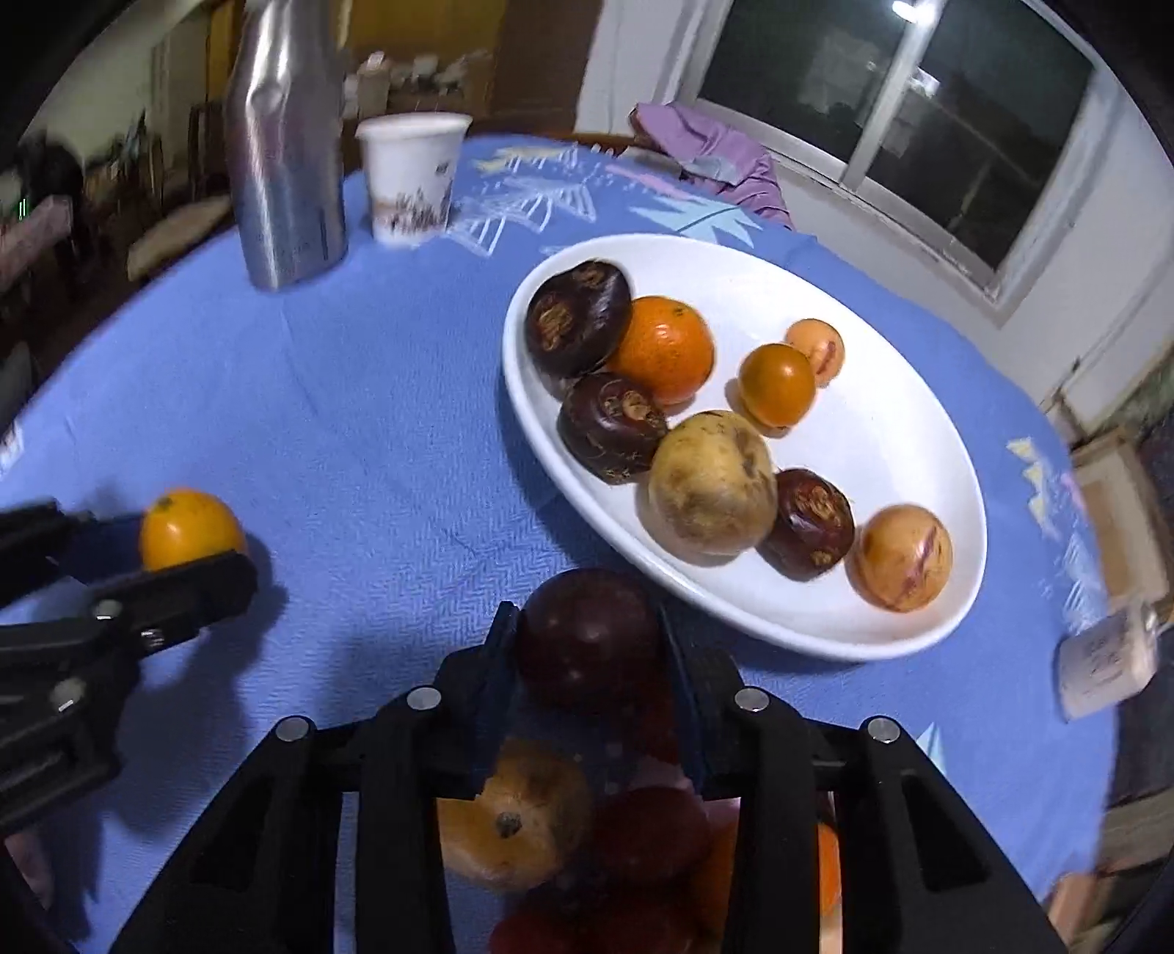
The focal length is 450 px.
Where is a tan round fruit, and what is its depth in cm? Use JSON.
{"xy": [711, 481], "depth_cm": 12.6}
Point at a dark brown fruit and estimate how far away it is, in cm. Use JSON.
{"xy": [580, 312], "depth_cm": 15.0}
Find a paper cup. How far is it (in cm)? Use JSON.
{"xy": [409, 153], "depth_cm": 18.9}
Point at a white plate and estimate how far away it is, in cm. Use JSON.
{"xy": [878, 432], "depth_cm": 22.3}
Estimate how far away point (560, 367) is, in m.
0.157
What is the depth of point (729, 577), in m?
0.151
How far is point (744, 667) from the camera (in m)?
0.144
